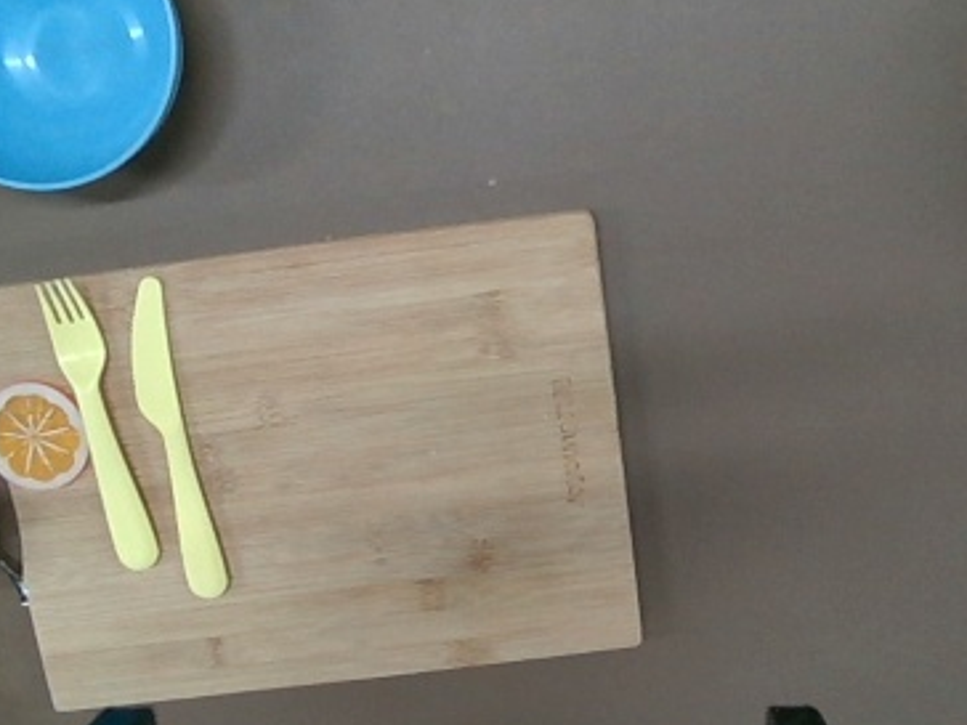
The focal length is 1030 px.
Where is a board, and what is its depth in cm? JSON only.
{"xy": [312, 458], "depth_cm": 54.2}
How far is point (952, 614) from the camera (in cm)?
56.9
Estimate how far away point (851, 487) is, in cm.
55.6
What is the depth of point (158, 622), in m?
0.560
